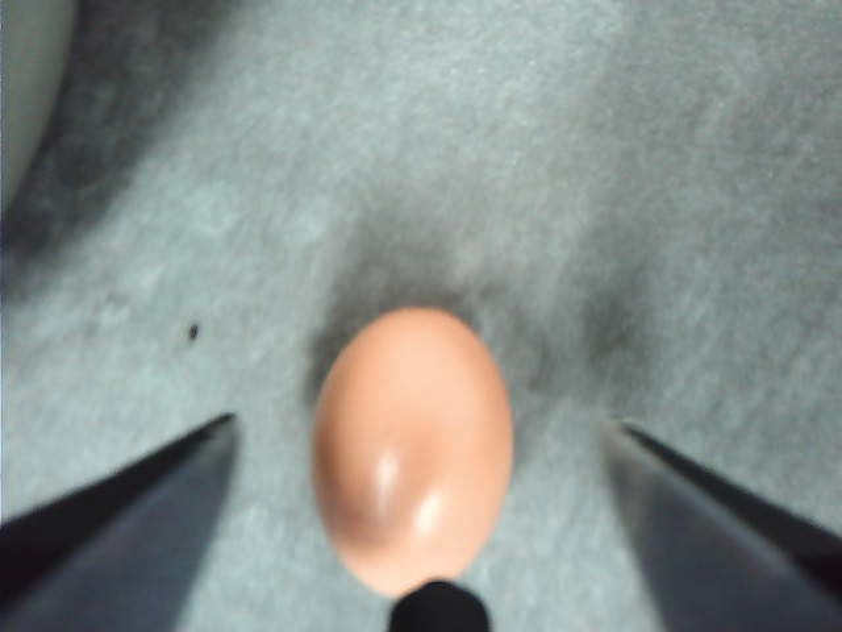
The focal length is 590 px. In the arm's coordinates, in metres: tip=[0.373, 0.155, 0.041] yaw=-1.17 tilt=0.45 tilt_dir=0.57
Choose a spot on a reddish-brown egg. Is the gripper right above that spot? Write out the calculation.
Reddish-brown egg: pixel (411, 449)
Spot straight below the gripper: (436, 456)
Offset right in the picture: about -0.004 m
Offset up in the picture: about 0.003 m
Picture right, in the arm's axes = (cos(yaw), sin(yaw)) = (cos(-1.17), sin(-1.17)) = (0.390, -0.921)
Picture up, in the arm's axes = (-sin(yaw), cos(yaw)) = (0.921, 0.390)
Move = offset right * picture right + offset up * picture up = -0.004 * (0.390, -0.921) + 0.003 * (0.921, 0.390) = (0.001, 0.005) m
Target = tip + move = (0.373, 0.155) + (0.001, 0.005) = (0.374, 0.160) m
Length of the move = sqrt(0.001^2 + 0.005^2) = 0.005 m
Lined up (within 0.02 m)? 0.005 < 0.02, so yes
